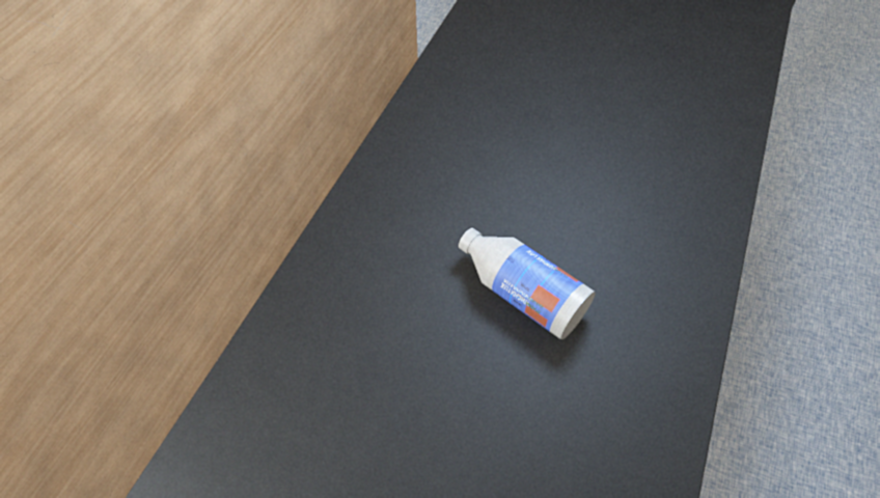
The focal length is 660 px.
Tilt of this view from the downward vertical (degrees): 35
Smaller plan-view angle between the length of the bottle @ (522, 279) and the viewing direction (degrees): 49
